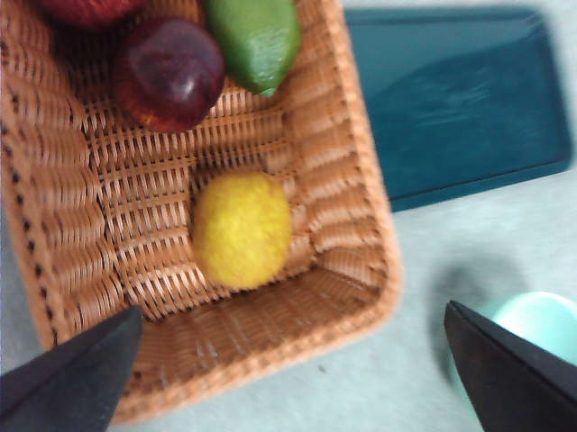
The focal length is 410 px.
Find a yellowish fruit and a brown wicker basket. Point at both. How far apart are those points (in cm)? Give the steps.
Yellowish fruit: at (241, 229), depth: about 23.0 cm
Brown wicker basket: at (356, 170), depth: about 25.4 cm
Gap across the image: about 7.7 cm
Depth gap = 25.4 - 23.0 = 2.4 cm
Total distance = sqrt(gap across the image^2 + depth gap^2) = sqrt(7.7^2 + 2.4^2) = 8.1 cm
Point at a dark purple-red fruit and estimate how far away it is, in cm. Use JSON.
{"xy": [169, 72], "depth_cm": 21.1}
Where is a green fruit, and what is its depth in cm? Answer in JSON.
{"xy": [256, 36], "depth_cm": 23.6}
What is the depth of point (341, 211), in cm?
27.0
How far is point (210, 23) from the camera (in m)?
0.240
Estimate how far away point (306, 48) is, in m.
0.265
